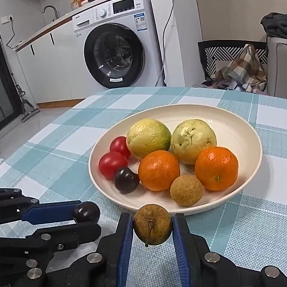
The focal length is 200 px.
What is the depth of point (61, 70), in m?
1.537
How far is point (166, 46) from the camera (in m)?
0.999
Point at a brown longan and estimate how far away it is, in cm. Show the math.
Pixel: (153, 223)
Edge pixels: (141, 207), (164, 241)
Size in pixels = √((164 - 141)² + (241 - 207)²) = 41 px
Real size ≈ 2.5 cm
Distance = focal length × real size / size in pixels = 200 × 2.5 / 41 = 12.2 cm
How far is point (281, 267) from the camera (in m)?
0.119
